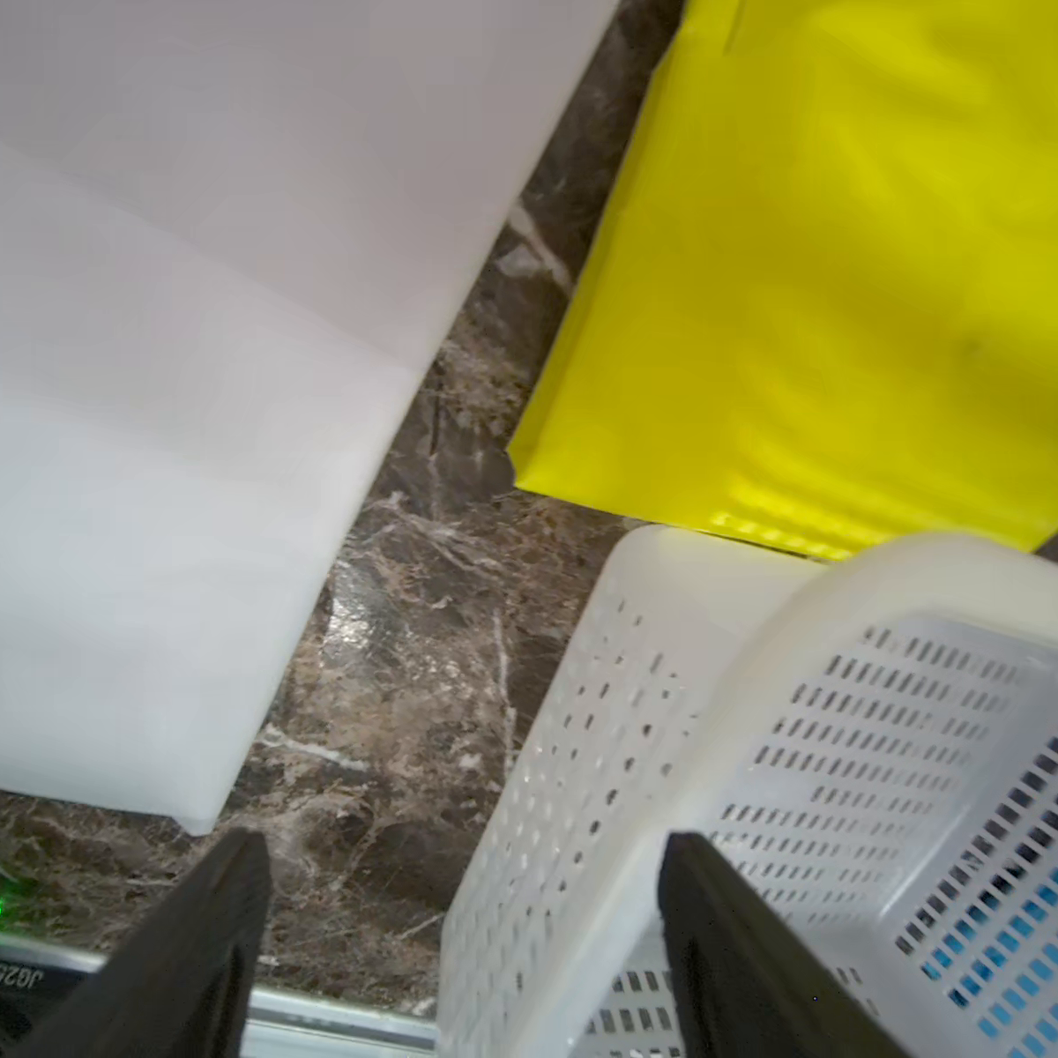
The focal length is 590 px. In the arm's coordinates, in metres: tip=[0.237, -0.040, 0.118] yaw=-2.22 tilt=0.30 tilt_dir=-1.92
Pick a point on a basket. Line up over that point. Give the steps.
Basket: pixel (1002, 773)
Spot straight below the gripper: (370, 564)
Gap right in the image: about 0.309 m
Gap up in the image: about -0.139 m
Image right, in the arm's axes = (cos(yaw), sin(yaw)) = (cos(-2.22), sin(-2.22)) = (-0.605, -0.797)
Image up, in the arm's axes = (-sin(yaw), cos(yaw)) = (0.797, -0.605)
Move = gap right * image right + gap up * image up = 0.309 * (-0.605, -0.797) + (-0.139) * (0.797, -0.605) = (-0.298, -0.162) m
Goal = tip + move = (0.237, -0.040) + (-0.298, -0.162) = (-0.061, -0.202) m
Distance to move = sqrt((-0.298)^2 + (-0.162)^2) = 0.339 m
Lined up before the move (within 0.02 m)? 0.339 >= 0.02, so no
